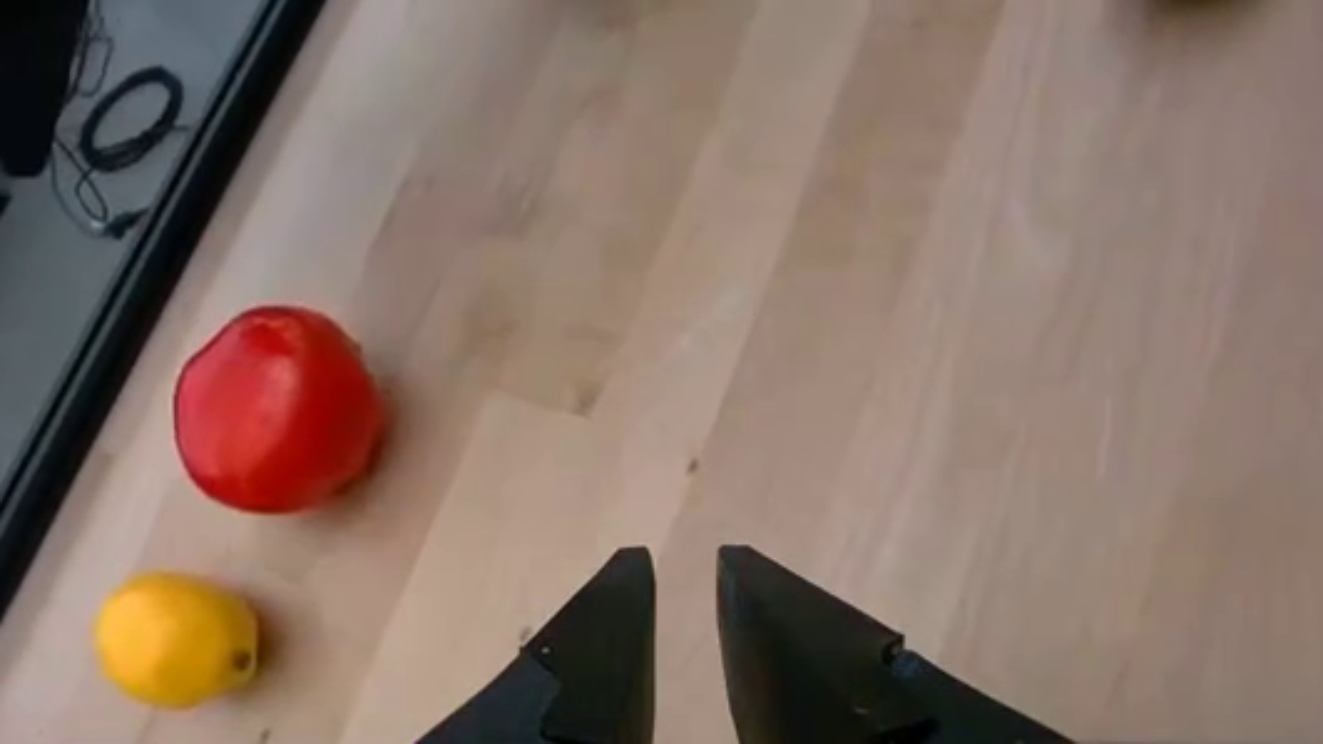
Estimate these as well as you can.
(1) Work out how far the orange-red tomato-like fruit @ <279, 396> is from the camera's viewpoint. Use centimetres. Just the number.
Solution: 29.5
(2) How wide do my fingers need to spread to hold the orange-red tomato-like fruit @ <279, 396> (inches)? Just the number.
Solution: 3.0
